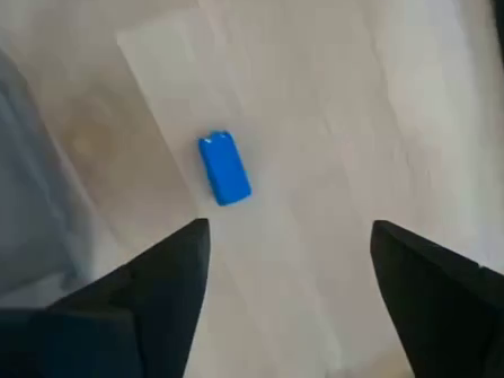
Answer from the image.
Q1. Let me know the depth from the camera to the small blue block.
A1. around 19.6 cm

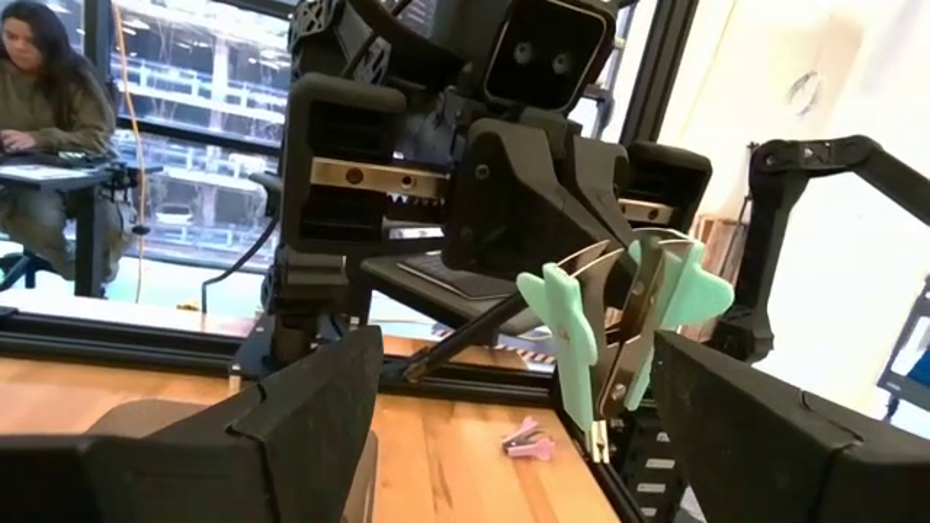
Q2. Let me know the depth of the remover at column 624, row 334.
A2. around 11.6 cm

